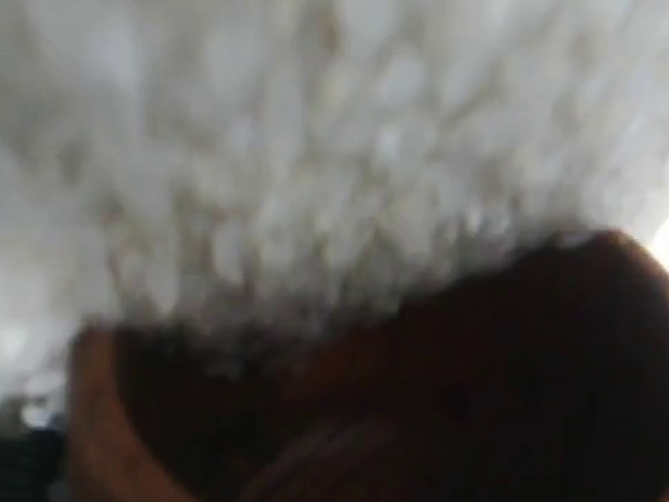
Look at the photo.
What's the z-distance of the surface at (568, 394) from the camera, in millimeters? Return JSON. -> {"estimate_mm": 106}
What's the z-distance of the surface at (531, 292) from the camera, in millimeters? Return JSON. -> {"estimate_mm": 109}
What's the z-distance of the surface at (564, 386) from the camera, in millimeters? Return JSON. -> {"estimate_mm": 106}
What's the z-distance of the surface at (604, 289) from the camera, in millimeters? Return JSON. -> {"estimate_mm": 99}
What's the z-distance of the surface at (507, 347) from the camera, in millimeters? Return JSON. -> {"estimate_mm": 113}
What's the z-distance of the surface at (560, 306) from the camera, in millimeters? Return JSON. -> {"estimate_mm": 106}
